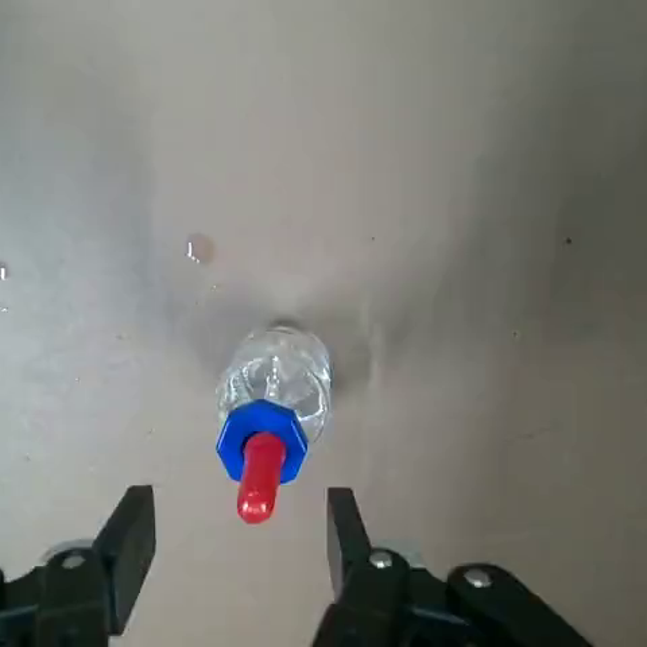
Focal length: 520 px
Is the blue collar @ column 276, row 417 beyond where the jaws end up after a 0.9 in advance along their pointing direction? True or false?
true
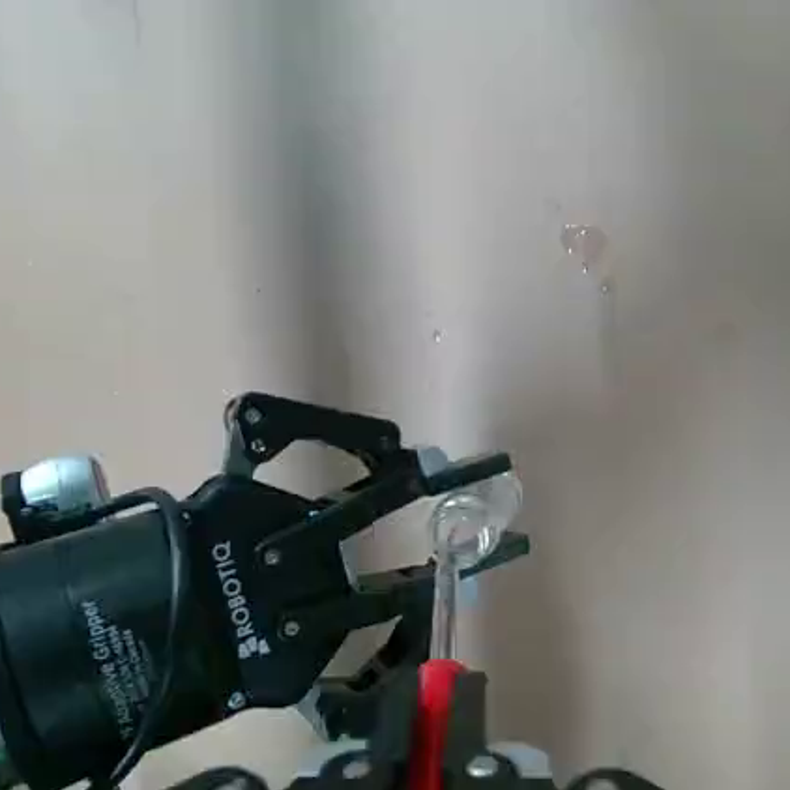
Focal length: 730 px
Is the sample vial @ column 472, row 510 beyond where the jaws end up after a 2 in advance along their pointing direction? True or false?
true
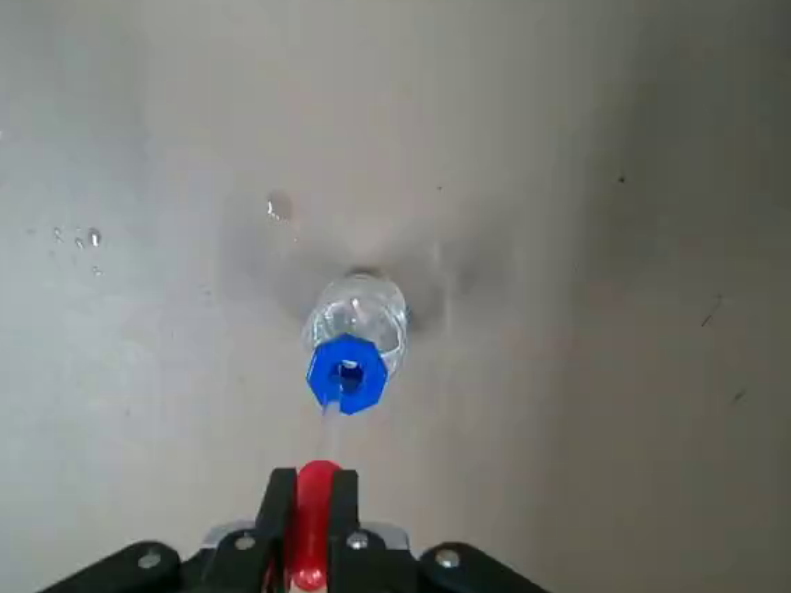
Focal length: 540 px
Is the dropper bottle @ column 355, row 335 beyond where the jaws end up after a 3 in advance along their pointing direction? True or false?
true
